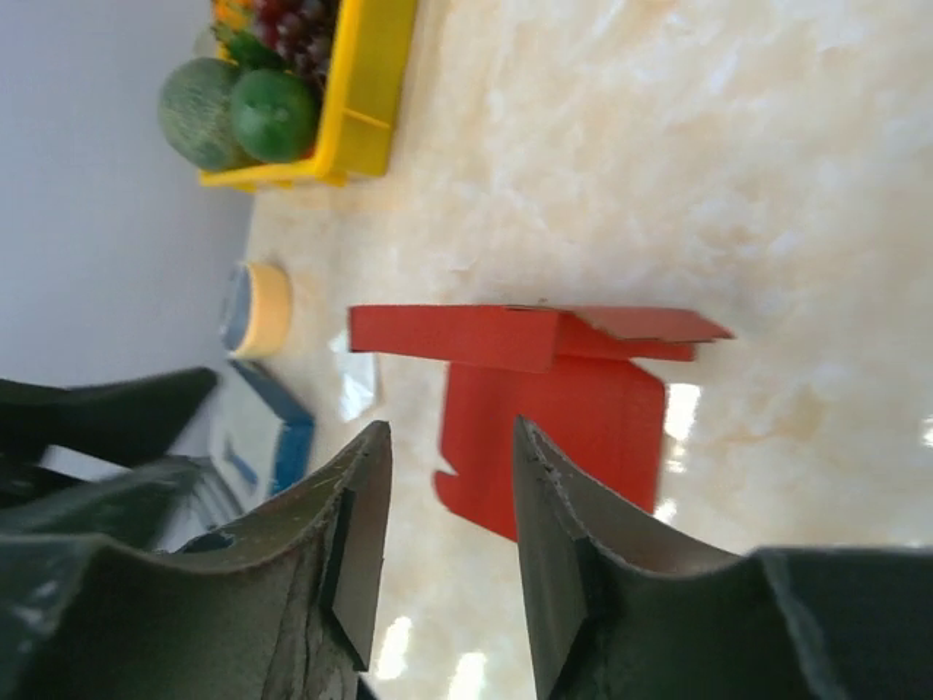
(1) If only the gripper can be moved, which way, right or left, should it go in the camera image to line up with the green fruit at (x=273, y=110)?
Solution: left
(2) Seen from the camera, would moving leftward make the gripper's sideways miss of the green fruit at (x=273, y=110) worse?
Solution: no
